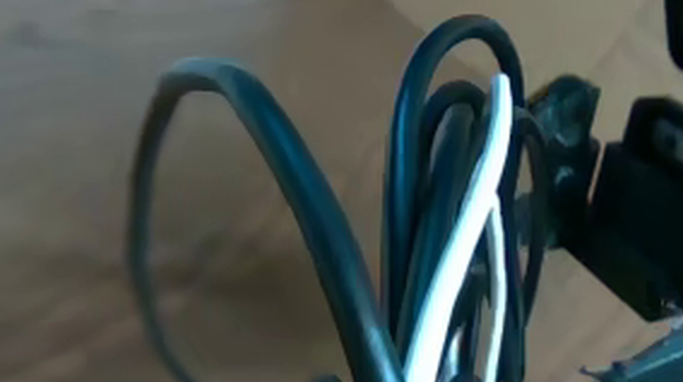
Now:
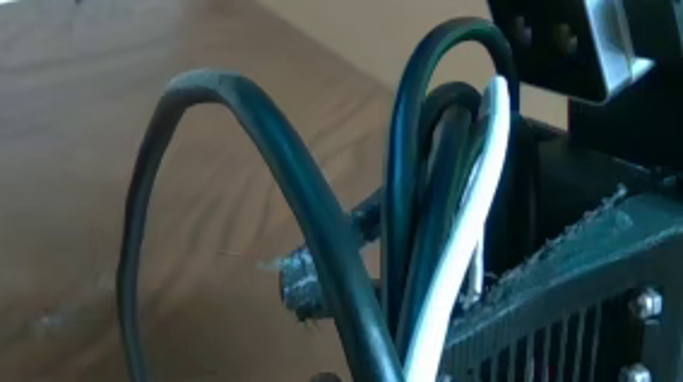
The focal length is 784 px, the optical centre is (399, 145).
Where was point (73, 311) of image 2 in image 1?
[173, 252]
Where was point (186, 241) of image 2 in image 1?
[279, 199]
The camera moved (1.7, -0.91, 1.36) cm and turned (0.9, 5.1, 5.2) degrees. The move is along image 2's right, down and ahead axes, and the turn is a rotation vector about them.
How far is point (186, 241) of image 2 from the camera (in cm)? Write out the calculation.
In image 1: (279, 199)
Lens distortion: small
Without the rotation = (279, 199) rotated by (-0.9, -5.1, -5.2) degrees = (212, 227)
Parallax in x = 212 - 186 = 26 px
Pixels from centre = 212 - 399 = -187 px
Depth = (focal length × move right - pixels from centre × move ahead) / parallax = (784 × 1.7 - (-187) × 1.36) / 26 = (1332.8 - (-254.32)) / 26 = 1587.12 / 26 = 61.0 cm
